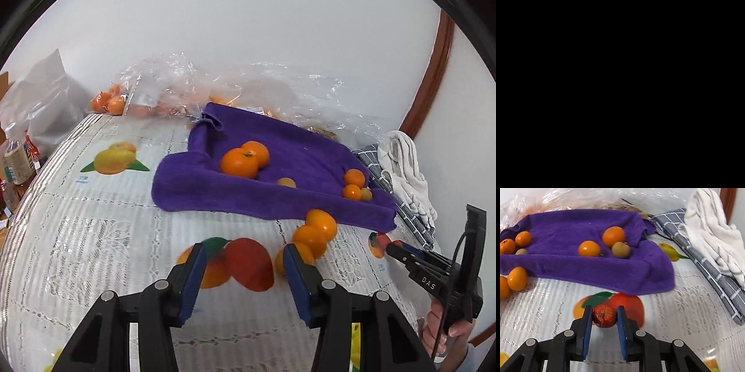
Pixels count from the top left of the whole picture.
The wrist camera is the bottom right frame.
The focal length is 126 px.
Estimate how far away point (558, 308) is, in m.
0.145
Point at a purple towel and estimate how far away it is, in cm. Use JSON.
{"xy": [569, 269], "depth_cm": 16.0}
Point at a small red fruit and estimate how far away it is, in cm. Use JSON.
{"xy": [603, 316], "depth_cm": 10.8}
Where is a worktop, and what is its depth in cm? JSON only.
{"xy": [523, 322], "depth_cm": 12.8}
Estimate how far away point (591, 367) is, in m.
0.099
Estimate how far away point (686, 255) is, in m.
0.223
